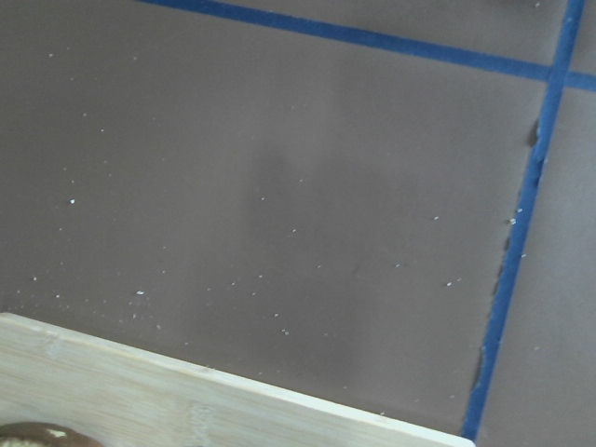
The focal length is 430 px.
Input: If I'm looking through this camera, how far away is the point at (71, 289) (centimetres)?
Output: 30.5 cm.
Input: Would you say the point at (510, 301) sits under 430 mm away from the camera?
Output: Yes.
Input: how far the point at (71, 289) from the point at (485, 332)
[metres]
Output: 0.283 m.
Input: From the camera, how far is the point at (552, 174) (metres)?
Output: 0.269 m.
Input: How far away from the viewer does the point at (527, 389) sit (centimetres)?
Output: 27.1 cm.
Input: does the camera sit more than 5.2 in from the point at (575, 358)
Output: Yes.
